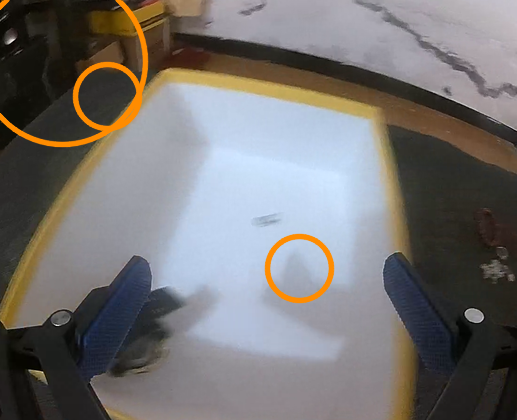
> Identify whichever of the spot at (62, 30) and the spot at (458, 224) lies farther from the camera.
The spot at (62, 30).
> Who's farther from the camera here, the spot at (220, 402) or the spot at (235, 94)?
The spot at (235, 94).
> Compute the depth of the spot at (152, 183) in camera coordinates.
32 cm.
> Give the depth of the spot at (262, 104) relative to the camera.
30 cm.
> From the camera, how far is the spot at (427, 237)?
33 cm.
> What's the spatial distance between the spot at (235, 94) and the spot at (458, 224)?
35 cm.
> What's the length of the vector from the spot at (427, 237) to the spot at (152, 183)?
35 cm.
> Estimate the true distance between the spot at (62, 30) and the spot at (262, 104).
82 cm.
